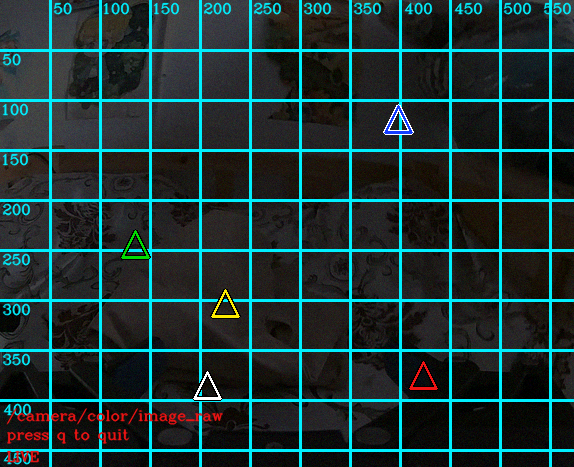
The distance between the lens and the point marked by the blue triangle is 35.8 inches.
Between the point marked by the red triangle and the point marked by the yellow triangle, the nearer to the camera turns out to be the point marked by the red triangle.
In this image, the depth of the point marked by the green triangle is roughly 25.5 inches.
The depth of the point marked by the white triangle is 12.7 inches.
